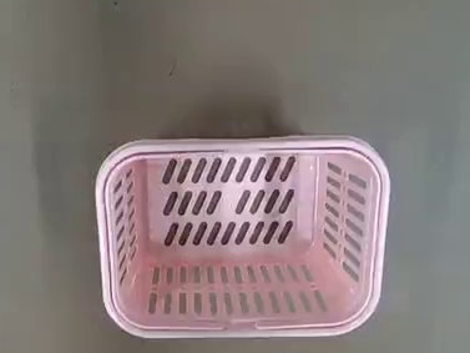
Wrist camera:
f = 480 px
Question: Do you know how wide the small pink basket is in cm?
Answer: 27.2

